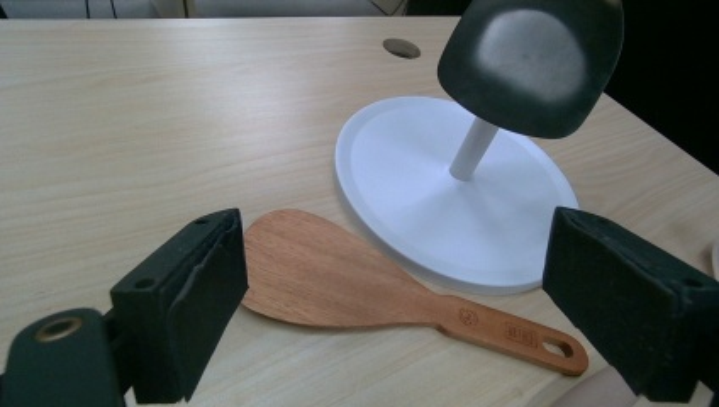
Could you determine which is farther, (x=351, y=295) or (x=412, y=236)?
(x=412, y=236)

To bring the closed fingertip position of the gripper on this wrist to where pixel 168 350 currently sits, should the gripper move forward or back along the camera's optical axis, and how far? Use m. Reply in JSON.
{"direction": "back", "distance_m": 0.051}

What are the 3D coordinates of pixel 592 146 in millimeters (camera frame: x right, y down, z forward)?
(249, -59, 386)

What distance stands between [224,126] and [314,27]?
0.21m

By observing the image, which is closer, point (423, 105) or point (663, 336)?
point (663, 336)

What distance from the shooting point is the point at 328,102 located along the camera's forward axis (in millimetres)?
343

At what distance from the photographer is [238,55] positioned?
1.197 ft

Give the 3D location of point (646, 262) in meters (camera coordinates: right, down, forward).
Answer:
(0.053, 0.011, 0.067)

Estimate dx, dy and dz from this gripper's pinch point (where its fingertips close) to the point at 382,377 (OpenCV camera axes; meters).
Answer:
(0.002, 0.086, 0.081)

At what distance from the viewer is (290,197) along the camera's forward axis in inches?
10.22

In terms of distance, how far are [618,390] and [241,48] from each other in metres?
0.41

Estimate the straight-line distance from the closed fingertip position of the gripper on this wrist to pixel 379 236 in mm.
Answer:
129

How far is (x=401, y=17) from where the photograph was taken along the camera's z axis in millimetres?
507

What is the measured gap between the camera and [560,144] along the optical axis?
375 millimetres

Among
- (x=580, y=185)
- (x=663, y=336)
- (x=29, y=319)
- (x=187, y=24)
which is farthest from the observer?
(x=187, y=24)

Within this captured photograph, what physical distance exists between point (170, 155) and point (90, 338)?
0.23m

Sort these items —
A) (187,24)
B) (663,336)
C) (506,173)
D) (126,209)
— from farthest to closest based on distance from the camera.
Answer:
(187,24) → (506,173) → (126,209) → (663,336)

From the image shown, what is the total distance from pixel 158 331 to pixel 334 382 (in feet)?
0.48

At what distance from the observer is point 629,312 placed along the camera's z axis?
68 millimetres

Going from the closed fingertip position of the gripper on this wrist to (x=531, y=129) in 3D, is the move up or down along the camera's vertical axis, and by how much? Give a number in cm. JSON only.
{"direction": "up", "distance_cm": 4.7}

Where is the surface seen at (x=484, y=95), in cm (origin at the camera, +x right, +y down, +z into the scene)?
(6.8, -5.8, 19.7)

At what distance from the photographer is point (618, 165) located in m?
0.37

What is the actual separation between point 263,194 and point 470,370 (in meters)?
0.17

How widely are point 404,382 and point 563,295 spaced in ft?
0.43

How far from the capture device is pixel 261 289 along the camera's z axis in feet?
0.67

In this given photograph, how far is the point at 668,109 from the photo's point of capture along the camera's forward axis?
2.277 ft

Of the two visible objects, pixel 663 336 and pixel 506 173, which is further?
pixel 506 173
